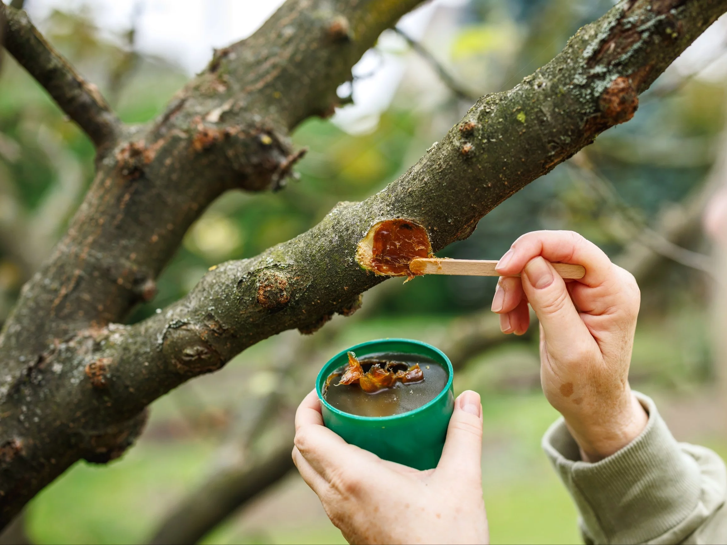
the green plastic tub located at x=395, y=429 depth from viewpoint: 37.3 centimetres
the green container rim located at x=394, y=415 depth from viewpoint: 37.4 centimetres
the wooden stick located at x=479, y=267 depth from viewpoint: 41.0 centimetres
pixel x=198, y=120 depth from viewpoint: 50.8 centimetres
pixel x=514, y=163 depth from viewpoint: 33.3 centimetres
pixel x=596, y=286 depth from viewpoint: 44.4 centimetres
